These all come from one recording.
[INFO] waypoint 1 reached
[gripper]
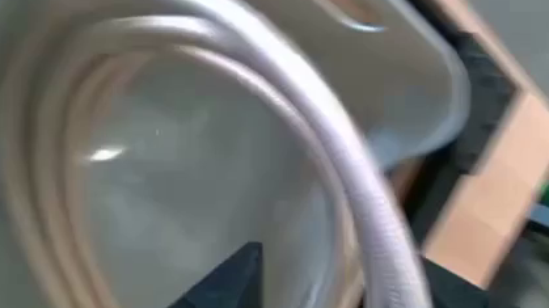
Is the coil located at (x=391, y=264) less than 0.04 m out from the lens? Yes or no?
No
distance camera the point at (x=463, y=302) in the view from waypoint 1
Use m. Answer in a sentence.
It's about 0.070 m away.
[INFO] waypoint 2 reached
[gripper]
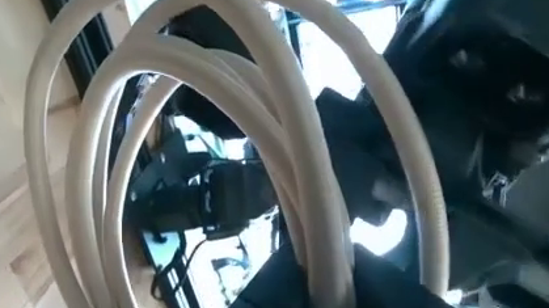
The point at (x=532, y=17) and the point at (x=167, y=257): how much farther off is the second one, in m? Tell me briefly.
Roughly 0.463 m.
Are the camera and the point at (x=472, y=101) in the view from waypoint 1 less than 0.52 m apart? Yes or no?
Yes
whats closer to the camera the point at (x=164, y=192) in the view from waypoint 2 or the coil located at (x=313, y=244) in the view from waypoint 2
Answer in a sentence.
It's the coil located at (x=313, y=244) in the view from waypoint 2.
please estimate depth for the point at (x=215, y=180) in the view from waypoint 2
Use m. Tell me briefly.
0.498 m, roughly.
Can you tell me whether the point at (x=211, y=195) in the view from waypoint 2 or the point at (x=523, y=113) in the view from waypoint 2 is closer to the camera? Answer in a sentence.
The nearer one is the point at (x=523, y=113) in the view from waypoint 2.
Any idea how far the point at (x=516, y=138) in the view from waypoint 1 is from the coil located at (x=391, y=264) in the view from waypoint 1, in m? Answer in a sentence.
My estimate is 0.273 m.
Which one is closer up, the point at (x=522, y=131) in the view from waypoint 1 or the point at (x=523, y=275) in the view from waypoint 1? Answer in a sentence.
The nearer one is the point at (x=522, y=131) in the view from waypoint 1.
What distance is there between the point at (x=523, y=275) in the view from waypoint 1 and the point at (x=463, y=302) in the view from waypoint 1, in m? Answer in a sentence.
My estimate is 1.484 m.
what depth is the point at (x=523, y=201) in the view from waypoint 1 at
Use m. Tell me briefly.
Approximately 0.320 m.
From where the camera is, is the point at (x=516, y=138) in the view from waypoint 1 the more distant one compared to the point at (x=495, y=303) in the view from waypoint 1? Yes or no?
Yes
